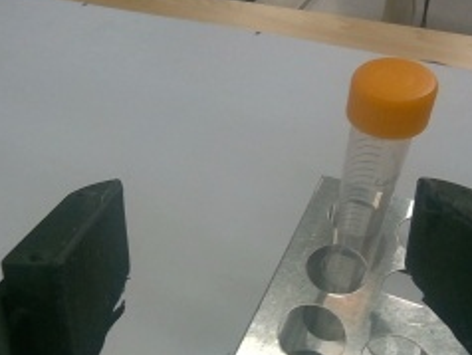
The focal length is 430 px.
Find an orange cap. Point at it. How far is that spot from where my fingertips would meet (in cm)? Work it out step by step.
Where the fingertips would meet: pixel (271, 237), depth ≈ 11.2 cm
Orange cap: pixel (393, 84), depth ≈ 10.4 cm
Forward = object depth − fingertip depth = 10.4 − 11.2 = -0.8 cm
Right of the fingertips ≈ 2.9 cm
Down from the fingertips ≈ -3.7 cm
Distance = √(forward² + right² + down²) = √((-0.8)² + 2.9² + (-3.7)²) = 4.8 cm
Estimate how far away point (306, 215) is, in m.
0.149
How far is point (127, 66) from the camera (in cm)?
36.4
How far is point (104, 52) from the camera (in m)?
0.382
